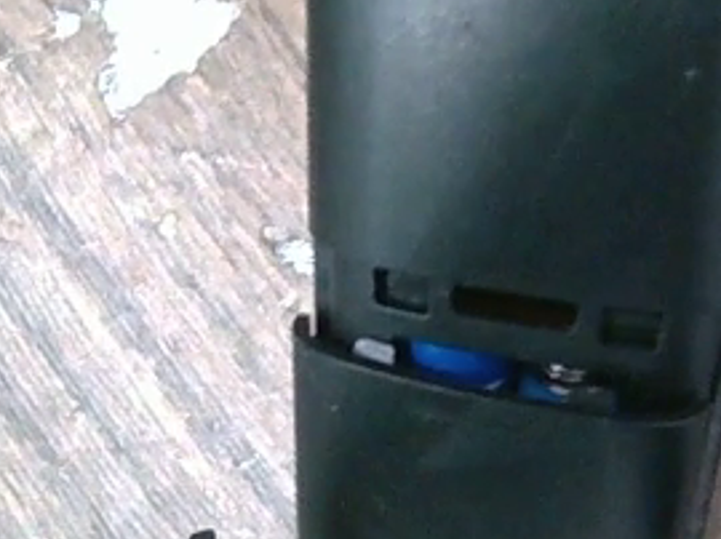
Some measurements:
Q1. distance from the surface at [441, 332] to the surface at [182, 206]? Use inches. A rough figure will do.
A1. 2

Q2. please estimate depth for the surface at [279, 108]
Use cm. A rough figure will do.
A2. 12

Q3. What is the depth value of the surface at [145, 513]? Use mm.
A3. 136

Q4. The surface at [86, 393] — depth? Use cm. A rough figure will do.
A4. 14

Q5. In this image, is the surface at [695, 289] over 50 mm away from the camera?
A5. yep

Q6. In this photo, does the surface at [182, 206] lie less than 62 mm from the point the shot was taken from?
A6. nope

